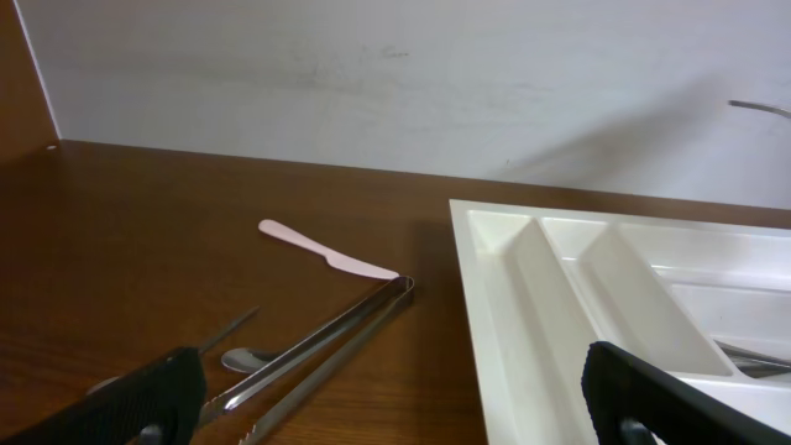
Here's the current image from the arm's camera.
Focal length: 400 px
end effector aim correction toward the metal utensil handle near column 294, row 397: Left: 6.9cm, down: 15.1cm
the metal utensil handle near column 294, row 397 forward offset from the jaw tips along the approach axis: 11.9cm
